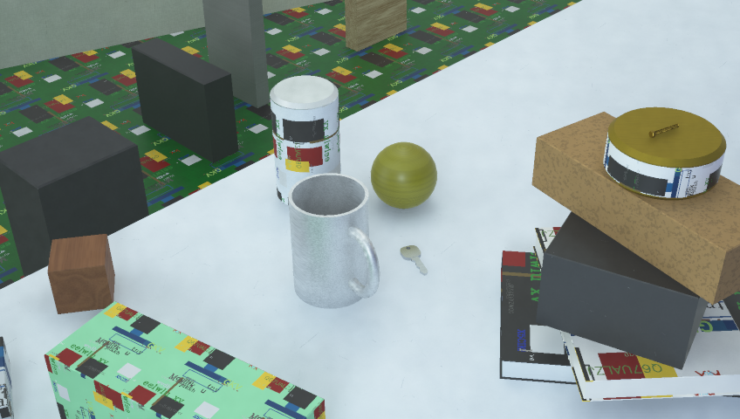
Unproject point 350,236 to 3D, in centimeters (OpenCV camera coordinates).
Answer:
(-1.6, 2.3, 80.9)

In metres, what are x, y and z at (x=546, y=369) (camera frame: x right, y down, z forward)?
(0.140, 0.127, 0.768)

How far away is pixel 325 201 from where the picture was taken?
0.865 m

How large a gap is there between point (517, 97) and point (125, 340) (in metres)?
0.628

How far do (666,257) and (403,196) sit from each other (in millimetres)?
306

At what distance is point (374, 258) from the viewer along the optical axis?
794 mm

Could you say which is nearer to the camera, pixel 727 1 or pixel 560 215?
pixel 560 215

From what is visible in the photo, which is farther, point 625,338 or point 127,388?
point 625,338

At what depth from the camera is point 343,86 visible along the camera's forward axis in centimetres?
324.7

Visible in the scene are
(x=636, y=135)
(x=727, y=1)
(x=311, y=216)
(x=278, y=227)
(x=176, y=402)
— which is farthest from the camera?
(x=727, y=1)

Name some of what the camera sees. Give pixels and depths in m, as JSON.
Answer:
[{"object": "can", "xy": [304, 130], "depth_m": 0.920}, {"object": "block", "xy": [81, 273], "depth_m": 0.827}]

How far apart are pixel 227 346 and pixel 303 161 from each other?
212 millimetres

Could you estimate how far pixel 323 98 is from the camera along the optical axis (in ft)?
3.005

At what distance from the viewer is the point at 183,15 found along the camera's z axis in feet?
11.811

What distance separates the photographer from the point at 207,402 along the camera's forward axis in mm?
662

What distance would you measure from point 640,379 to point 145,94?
96.89 inches

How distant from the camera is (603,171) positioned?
736mm

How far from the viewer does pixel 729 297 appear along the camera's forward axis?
0.828 meters
